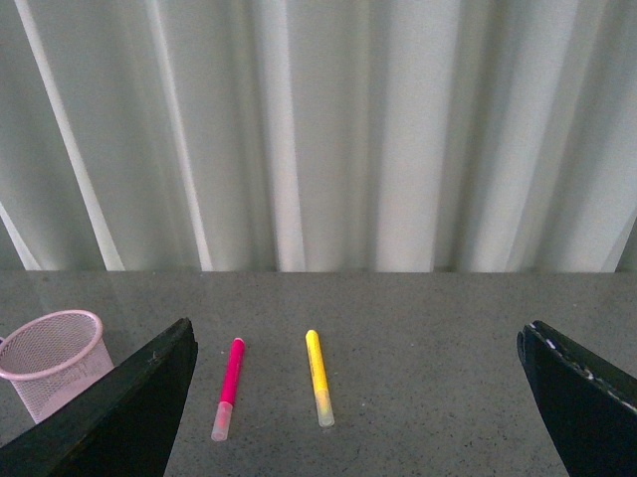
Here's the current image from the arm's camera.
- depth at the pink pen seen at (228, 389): 43 cm
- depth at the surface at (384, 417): 41 cm
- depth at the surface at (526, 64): 48 cm
